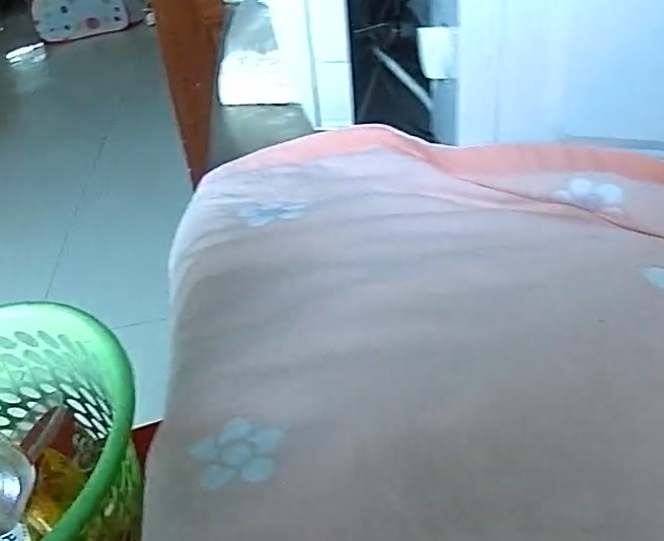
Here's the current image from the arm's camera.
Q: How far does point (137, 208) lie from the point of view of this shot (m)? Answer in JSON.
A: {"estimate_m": 1.89}
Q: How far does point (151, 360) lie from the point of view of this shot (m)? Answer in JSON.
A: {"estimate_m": 1.37}
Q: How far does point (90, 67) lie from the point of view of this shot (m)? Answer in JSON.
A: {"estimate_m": 3.19}
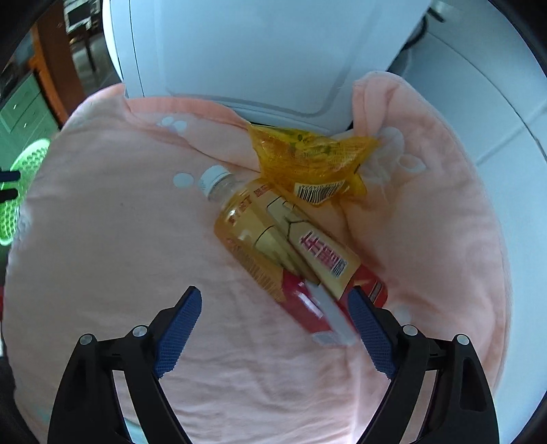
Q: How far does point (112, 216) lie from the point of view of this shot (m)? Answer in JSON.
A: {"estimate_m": 0.17}
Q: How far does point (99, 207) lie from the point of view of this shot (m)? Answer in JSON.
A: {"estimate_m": 0.17}
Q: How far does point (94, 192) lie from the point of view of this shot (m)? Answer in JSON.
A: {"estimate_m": 0.17}
